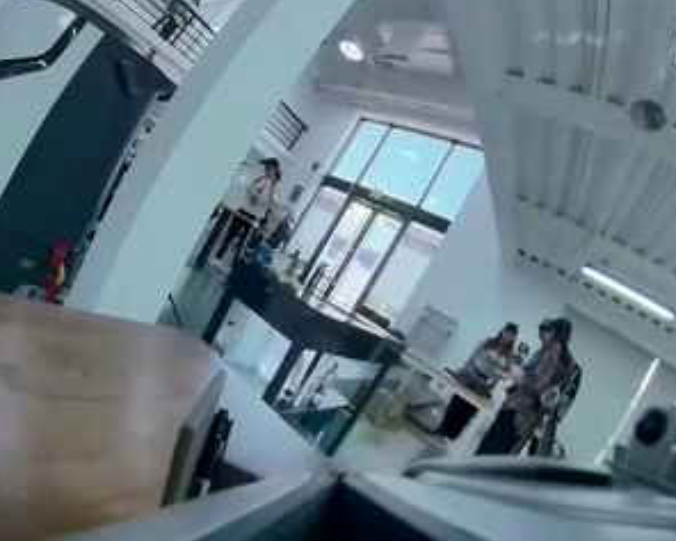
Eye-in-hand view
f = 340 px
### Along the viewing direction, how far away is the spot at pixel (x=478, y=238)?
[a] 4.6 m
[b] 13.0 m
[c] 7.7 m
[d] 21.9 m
[a] 4.6 m

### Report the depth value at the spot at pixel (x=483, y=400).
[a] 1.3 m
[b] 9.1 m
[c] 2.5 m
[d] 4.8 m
[c] 2.5 m

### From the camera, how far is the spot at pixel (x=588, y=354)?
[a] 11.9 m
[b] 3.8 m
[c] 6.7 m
[b] 3.8 m

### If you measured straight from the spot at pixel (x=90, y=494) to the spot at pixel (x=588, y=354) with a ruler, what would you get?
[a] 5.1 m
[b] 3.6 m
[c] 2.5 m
[a] 5.1 m

